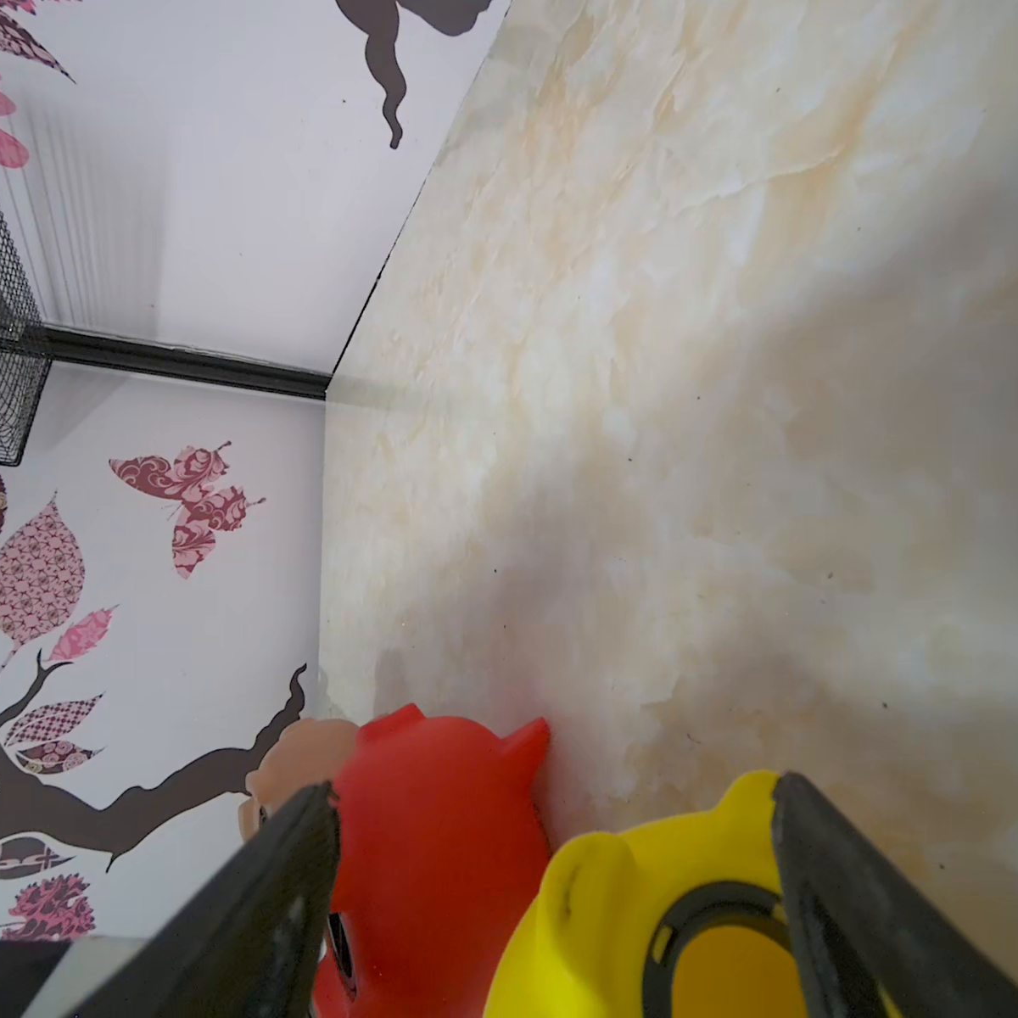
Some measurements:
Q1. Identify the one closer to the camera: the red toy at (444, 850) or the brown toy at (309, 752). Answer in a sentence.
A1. When the red toy at (444, 850) and the brown toy at (309, 752) are compared by distance to the camera, the closer is the red toy.

